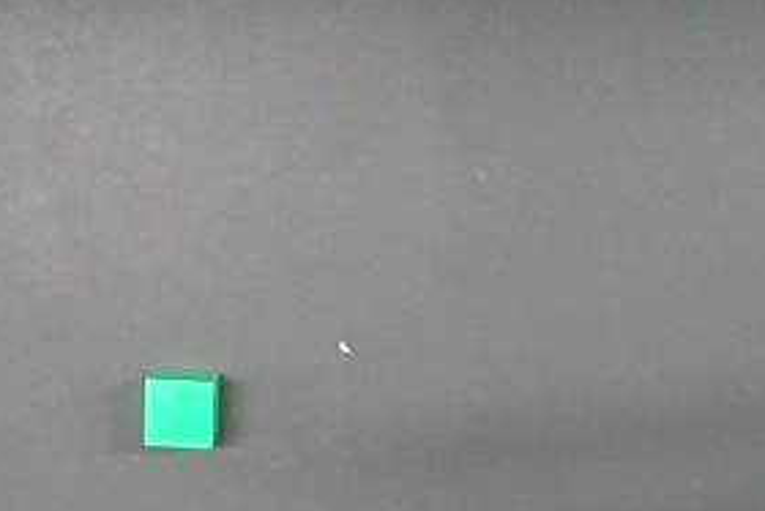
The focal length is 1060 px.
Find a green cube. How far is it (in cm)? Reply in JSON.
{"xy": [181, 411], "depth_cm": 55.3}
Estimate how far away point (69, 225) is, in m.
0.563
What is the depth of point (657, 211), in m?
0.552
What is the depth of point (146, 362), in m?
0.572
